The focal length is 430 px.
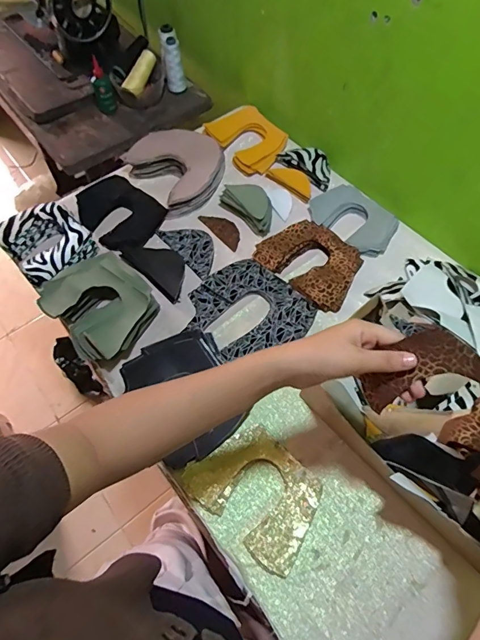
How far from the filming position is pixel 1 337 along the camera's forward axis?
151.9cm

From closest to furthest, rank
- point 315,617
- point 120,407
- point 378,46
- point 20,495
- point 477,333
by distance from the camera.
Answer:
1. point 20,495
2. point 120,407
3. point 315,617
4. point 477,333
5. point 378,46

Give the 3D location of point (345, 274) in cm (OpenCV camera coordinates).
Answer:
(18.0, -7.7, 72.5)

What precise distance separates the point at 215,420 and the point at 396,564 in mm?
328

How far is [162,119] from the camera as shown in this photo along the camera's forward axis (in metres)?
1.00

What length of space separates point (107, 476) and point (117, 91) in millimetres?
891

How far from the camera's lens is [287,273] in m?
0.76

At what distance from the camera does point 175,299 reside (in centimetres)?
72.5

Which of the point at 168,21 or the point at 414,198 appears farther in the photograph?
the point at 168,21

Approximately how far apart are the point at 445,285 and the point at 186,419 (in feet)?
1.53

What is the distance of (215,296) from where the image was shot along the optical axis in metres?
0.72

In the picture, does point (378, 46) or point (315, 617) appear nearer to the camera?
point (315, 617)

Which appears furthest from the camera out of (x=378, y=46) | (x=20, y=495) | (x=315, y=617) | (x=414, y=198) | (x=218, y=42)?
(x=218, y=42)

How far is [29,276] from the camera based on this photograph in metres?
0.73

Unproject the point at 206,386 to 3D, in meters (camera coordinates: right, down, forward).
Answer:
(-0.029, 0.058, 0.378)

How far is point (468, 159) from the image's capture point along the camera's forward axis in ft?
2.15

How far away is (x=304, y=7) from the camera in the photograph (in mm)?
720

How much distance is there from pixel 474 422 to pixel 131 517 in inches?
39.48

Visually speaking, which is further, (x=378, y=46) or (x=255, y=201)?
(x=255, y=201)

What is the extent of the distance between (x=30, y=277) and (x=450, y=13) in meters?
0.72

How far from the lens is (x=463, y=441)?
488 mm

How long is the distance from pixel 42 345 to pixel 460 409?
137.9 centimetres

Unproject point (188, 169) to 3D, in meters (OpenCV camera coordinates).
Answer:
(-0.100, -0.293, 0.831)
